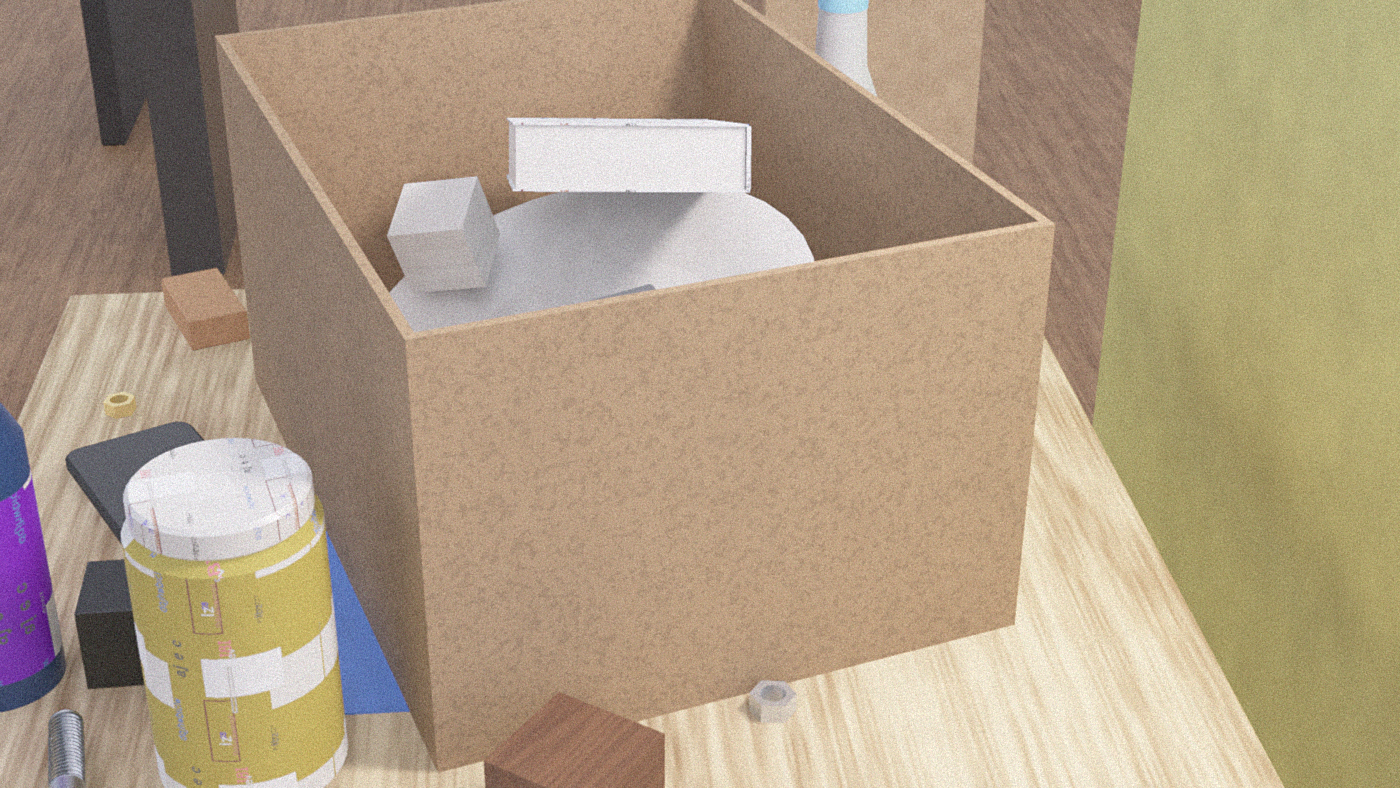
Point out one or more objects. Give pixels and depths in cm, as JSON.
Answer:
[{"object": "box", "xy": [205, 309], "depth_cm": 125.2}, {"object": "nut", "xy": [772, 701], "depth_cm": 92.2}]

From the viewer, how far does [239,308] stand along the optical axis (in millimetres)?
1254

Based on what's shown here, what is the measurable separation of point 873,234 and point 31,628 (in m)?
0.47

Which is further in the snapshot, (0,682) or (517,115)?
(517,115)

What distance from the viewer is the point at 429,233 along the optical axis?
106.4 cm

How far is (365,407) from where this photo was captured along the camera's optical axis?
2.925ft

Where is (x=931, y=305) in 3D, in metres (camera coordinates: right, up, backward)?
(0.103, 0.039, -0.881)

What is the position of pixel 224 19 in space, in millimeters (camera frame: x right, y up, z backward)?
(-783, 617, -3254)

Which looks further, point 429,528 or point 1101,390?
point 1101,390

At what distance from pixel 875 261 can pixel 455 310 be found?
0.32m

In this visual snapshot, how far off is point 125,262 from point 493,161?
7.054 feet

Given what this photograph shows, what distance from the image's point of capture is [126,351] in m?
1.25

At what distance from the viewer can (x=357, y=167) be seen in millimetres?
1171

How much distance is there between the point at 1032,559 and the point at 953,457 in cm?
14.4

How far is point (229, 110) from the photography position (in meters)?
1.11

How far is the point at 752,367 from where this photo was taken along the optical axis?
2.815 ft

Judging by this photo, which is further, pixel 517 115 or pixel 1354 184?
pixel 517 115

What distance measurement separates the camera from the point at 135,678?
3.097ft
